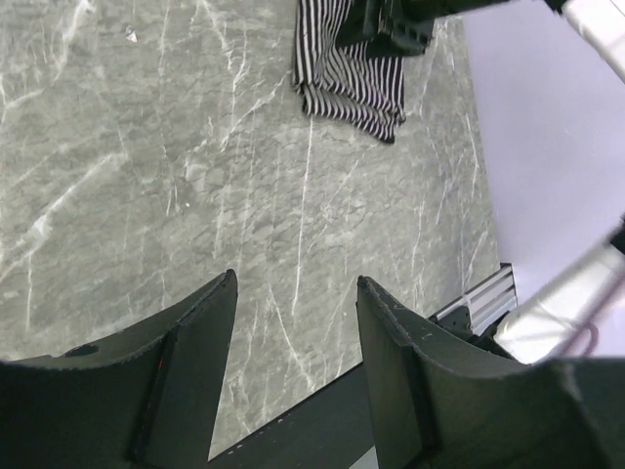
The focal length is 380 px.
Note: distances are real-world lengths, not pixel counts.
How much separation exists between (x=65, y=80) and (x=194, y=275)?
200 millimetres

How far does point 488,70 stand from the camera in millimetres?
704

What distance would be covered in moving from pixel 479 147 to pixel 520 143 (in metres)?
0.070

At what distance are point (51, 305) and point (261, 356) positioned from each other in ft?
0.684

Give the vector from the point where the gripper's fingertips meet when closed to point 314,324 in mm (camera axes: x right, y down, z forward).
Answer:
(11, 90, 321)

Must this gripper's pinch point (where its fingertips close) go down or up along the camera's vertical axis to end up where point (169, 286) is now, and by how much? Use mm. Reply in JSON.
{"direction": "down", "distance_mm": 30}

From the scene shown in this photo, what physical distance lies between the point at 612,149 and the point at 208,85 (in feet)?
2.038

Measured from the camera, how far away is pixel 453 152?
26.29 inches

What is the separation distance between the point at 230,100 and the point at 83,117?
0.144 metres

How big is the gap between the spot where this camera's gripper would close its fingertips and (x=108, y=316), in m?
0.254

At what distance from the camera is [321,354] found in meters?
0.476

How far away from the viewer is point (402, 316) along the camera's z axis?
10.2 cm

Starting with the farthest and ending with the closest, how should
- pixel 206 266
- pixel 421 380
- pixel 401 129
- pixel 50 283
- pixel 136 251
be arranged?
pixel 401 129, pixel 206 266, pixel 136 251, pixel 50 283, pixel 421 380

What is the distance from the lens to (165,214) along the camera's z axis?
36.2 cm

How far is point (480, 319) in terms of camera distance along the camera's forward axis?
71.0 cm

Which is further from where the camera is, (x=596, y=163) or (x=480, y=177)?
(x=480, y=177)

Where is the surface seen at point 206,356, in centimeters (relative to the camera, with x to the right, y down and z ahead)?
(-3.0, 3.4, 11.0)

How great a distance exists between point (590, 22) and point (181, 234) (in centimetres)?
39.7

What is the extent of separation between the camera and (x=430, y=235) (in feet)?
2.033

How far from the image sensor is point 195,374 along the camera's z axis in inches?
3.94

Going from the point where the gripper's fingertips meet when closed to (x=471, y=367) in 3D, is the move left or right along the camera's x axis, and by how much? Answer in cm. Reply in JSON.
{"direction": "right", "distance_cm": 3.3}

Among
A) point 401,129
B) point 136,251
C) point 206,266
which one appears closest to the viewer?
point 136,251

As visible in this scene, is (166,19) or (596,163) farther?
(596,163)

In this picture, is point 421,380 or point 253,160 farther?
point 253,160

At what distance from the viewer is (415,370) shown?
2.72 inches

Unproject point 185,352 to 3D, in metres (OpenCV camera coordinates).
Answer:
(-0.030, 0.028, 0.092)

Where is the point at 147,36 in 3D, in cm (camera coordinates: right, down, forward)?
(-15.3, -18.7, 35.4)
